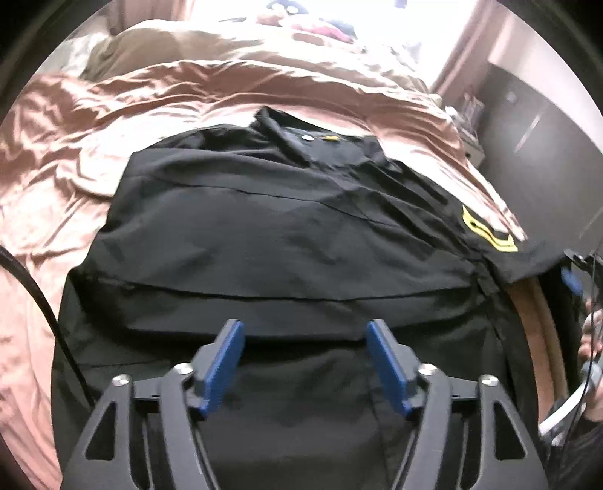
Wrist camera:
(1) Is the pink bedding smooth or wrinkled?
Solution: The pink bedding is wrinkled.
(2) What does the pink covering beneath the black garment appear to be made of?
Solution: Shiny, satin-like fabric
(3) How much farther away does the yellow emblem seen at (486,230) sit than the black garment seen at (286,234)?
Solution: 14.0 cm
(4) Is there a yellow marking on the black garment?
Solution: Yes, there is.
